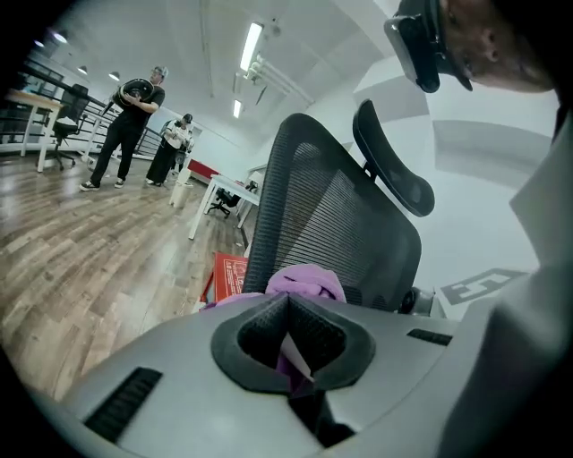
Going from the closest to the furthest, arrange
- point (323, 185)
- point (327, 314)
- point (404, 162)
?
point (327, 314)
point (323, 185)
point (404, 162)

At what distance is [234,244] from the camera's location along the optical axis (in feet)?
6.241

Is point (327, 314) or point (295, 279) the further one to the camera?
point (295, 279)

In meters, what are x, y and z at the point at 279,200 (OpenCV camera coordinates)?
(-0.007, -0.032, 0.160)

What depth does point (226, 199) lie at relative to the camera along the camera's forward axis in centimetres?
270.6

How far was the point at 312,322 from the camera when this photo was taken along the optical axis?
0.248ft

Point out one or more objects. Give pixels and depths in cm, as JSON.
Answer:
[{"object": "white bench", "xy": [229, 185], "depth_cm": 137.1}, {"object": "curved black headrest", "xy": [394, 170], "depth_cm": 25.9}]

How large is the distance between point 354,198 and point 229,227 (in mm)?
2476

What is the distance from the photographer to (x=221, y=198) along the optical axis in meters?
2.693

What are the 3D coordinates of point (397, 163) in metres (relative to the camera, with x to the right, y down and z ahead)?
(0.281, -0.160, 0.259)

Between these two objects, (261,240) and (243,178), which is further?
(243,178)

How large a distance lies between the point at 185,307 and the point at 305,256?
929 mm

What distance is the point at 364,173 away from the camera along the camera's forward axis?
266 mm

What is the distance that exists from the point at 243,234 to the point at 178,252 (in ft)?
4.456

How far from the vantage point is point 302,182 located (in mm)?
185

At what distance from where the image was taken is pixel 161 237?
105.9 cm

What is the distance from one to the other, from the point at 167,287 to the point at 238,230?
1.929 metres

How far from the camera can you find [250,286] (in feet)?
0.467
